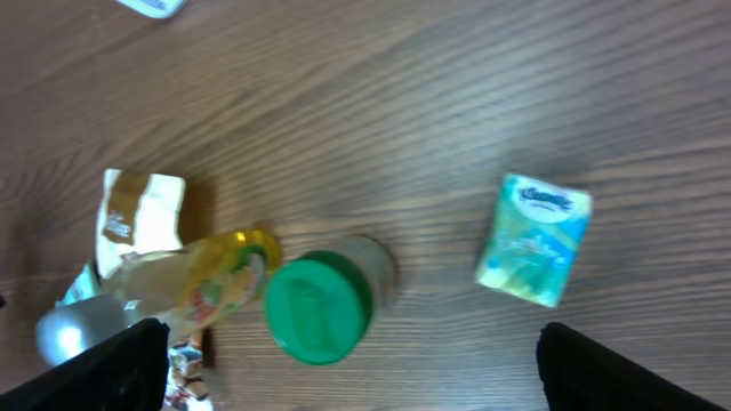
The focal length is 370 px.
Which way, left or right, would the jar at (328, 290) travel in the picture if someone kicked it straight away from the teal packet at (544, 210)?
Answer:
left
From the camera's view, which side of the jar should I push, right or left, to slide it away from the teal packet at (544, 210)?
Answer:
right
Treated as a south-up map, would the jar lie to the north of the teal packet at (544, 210)?
Answer:
yes
